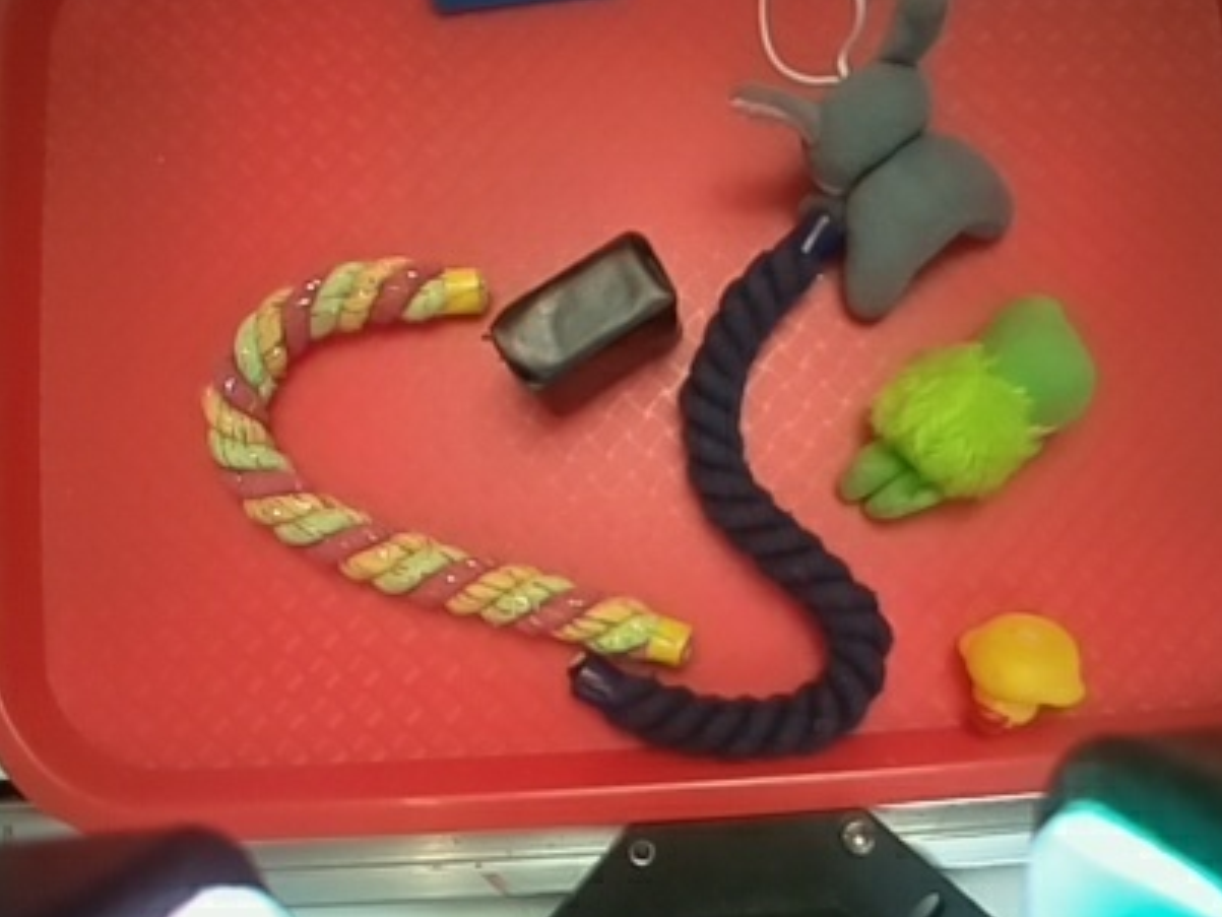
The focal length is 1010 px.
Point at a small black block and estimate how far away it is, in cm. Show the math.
Location: (583, 315)
Opposite edges: (514, 372), (667, 278)
Apparent span = √((667 - 514)² + (372 - 278)²) = 180 px
Actual span ≈ 4.4 cm
Depth = focal length · actual span / apparent span = 1010 · 4.4 / 180 = 24.7 cm
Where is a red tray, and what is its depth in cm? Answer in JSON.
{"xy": [28, 153], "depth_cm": 28.5}
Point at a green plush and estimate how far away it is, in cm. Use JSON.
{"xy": [973, 412], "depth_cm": 26.3}
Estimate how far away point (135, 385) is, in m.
0.284
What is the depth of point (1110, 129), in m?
0.294
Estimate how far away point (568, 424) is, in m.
0.283
